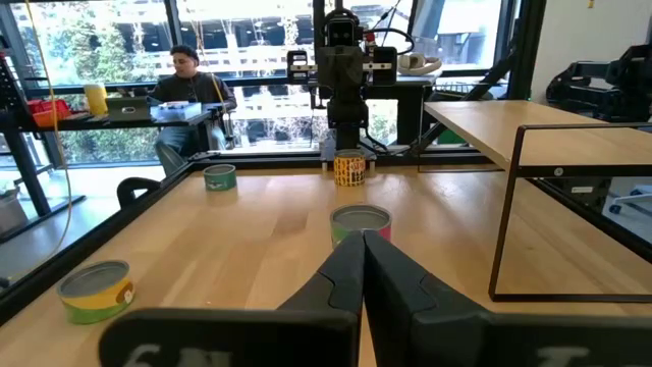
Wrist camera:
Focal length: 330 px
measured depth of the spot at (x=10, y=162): 2.777 m.
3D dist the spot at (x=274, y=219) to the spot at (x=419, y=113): 0.801 m.
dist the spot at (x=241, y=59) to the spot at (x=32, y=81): 1.561 m.
